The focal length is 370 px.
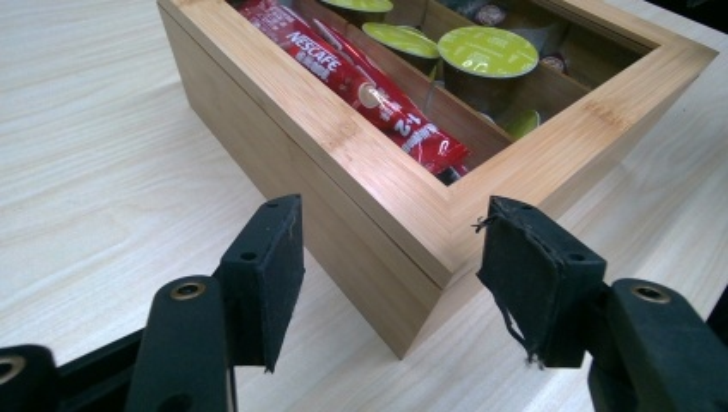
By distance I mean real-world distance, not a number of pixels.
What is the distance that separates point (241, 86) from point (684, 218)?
28.8 cm

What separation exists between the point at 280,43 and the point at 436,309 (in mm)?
151

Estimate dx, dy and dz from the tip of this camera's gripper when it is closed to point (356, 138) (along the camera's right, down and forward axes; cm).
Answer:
(-1.3, -3.3, 2.6)

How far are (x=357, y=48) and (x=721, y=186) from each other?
282 mm

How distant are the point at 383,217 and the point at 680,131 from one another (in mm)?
320

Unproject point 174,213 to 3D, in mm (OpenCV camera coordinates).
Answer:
(-109, 4, 214)

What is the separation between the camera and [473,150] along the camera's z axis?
7.00 inches

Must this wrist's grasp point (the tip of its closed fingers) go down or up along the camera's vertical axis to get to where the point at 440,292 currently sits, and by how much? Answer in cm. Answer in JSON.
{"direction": "down", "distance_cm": 2.0}

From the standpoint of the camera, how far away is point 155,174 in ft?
0.75

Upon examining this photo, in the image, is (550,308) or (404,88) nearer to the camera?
(550,308)

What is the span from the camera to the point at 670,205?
0.831ft

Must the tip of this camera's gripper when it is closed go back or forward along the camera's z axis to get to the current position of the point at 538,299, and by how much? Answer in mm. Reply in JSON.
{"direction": "back", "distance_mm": 40}

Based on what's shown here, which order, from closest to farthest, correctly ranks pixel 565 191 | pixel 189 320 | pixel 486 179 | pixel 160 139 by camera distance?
pixel 189 320
pixel 486 179
pixel 565 191
pixel 160 139

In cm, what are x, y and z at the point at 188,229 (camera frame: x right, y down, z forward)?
(-9.9, 1.3, 20.8)

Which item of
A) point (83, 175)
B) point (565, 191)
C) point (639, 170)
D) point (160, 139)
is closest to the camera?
point (565, 191)

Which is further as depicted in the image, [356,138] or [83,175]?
[83,175]

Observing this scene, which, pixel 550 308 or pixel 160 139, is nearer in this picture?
pixel 550 308

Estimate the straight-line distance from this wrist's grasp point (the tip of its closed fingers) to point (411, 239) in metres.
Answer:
0.007

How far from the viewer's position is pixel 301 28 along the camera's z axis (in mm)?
197

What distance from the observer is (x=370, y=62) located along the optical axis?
19.7 cm

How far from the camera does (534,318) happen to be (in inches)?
2.94

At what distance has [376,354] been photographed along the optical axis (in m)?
0.18

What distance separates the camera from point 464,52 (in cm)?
19.8

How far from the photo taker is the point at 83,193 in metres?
0.22

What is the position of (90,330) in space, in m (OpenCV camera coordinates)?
(-0.126, 0.057, 0.170)

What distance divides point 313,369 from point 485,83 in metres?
0.17

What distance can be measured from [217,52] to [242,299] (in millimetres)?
145
